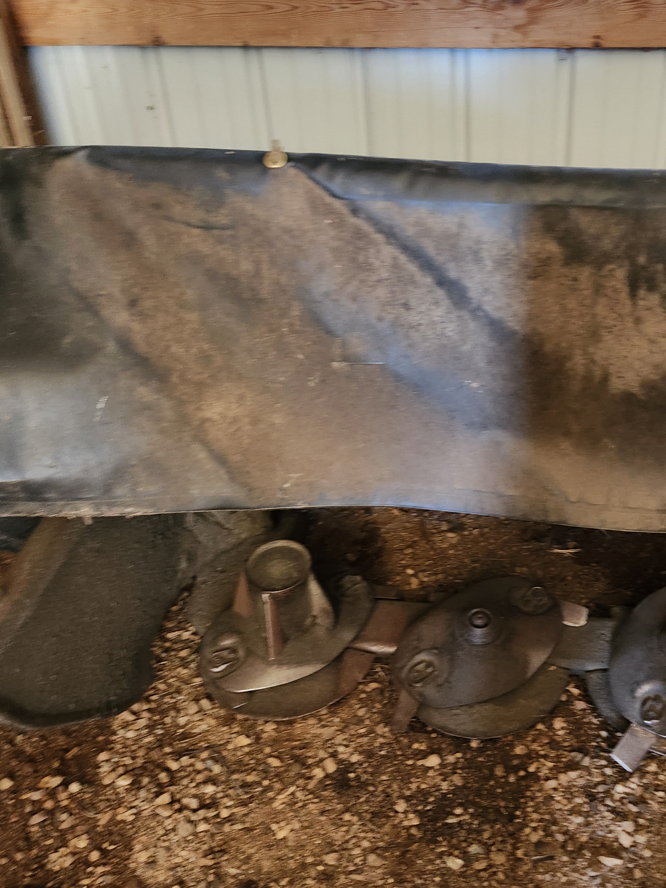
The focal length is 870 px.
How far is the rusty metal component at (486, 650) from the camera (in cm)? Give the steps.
Endpoints: (401, 687), (557, 600)
Real size ≈ 34.2 cm
Apparent size = √((557 − 401)² + (687 − 600)²) = 179 px
Distance from the camera = focal length × real size / apparent size = 870 × 34.2 / 179 = 166.2 cm
